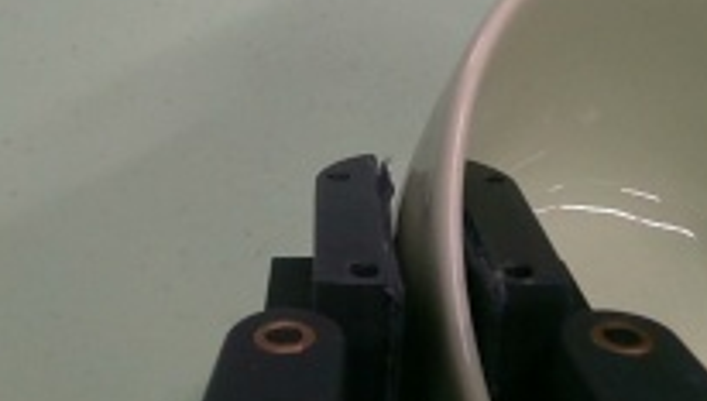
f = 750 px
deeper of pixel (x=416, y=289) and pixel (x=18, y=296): Pixel (x=18, y=296)
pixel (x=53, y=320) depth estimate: 4.8 inches
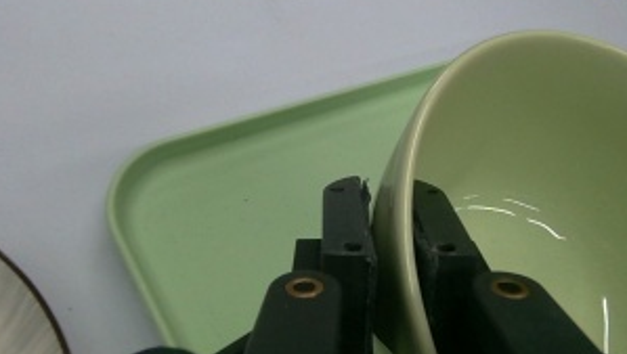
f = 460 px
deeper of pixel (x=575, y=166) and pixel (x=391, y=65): Pixel (x=391, y=65)
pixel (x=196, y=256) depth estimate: 7.1 inches
